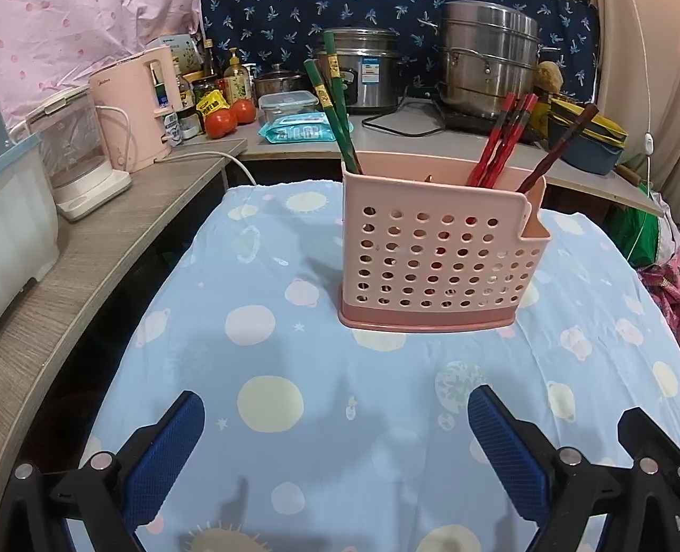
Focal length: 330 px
Is it the case that the counter near (x=390, y=142) is closer to the camera than the wooden shelf near (x=68, y=289)? Answer yes or no.
no

Find the distance between point (x=552, y=243) and the camera. I need it in meters.
approx. 0.417 m

what depth is the rice cooker near (x=362, y=70) at
I need it in meters.
approx. 0.746 m

